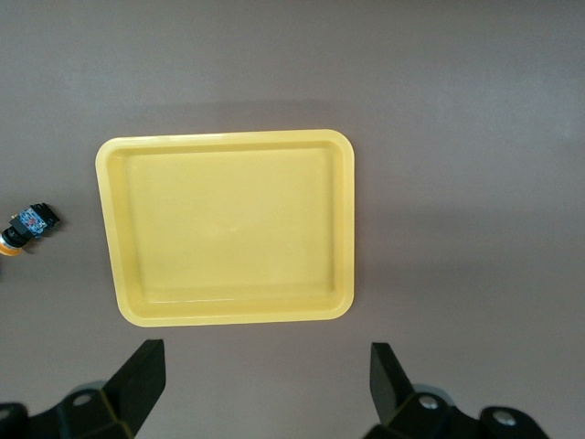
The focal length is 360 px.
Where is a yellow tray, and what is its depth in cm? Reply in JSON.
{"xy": [230, 226], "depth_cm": 50.4}
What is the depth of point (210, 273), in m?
0.519
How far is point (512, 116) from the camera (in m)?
0.478
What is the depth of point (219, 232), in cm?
50.6
